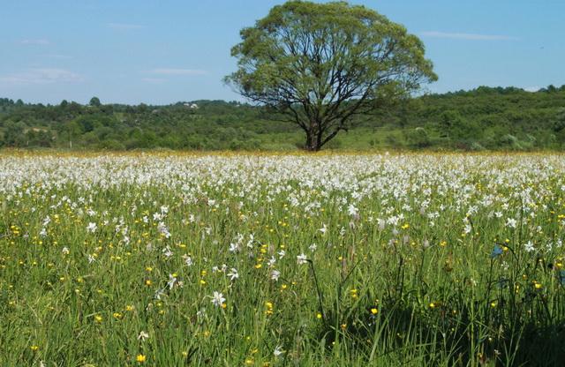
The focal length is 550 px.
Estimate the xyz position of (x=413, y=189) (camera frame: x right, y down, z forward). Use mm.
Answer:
(1921, 84, 8070)

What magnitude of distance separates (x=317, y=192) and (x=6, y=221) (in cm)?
477

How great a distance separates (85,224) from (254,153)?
2064 centimetres

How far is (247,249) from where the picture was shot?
15.1 feet

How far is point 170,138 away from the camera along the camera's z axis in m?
43.5

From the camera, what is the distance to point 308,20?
37812mm

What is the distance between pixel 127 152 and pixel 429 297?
83.1ft

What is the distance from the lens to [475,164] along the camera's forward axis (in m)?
17.5

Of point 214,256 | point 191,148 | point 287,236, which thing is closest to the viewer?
point 214,256

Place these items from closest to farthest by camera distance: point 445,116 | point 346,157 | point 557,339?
point 557,339 → point 346,157 → point 445,116

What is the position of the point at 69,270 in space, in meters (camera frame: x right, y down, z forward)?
(-1.80, 0.74, 4.66)

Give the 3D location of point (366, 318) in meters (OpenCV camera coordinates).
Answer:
(0.52, 0.82, 3.37)

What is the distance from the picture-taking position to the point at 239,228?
5.54 m

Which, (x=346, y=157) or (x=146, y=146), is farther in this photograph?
(x=146, y=146)

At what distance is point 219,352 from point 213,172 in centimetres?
1017

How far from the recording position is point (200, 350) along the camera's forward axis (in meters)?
2.79

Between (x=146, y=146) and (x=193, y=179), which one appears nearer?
(x=193, y=179)

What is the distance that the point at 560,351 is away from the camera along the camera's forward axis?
2.85 metres

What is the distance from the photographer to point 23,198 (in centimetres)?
841

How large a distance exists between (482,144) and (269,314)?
36.3 m

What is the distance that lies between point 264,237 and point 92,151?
2563 centimetres

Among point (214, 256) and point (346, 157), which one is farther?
point (346, 157)

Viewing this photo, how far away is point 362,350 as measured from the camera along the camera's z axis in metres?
2.84
